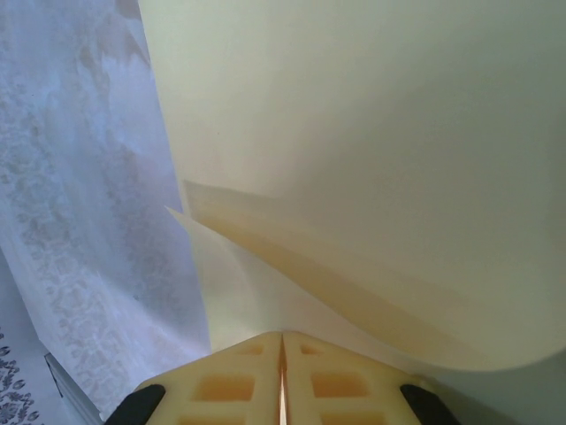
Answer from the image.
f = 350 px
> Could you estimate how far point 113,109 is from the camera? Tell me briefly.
I'd say 4.5 inches.
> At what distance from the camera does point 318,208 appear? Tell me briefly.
It's 2.7 inches away.
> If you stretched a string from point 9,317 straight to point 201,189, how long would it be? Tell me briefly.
22.1 inches or so.
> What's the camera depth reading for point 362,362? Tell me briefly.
2.8 inches, roughly.
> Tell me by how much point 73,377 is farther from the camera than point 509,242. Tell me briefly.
It's 13.0 inches farther away.
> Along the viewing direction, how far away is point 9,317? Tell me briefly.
It's roughly 19.3 inches from the lens.
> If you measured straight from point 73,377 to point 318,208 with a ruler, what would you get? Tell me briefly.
16.9 inches
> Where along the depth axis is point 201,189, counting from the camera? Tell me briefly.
About 3.7 inches.
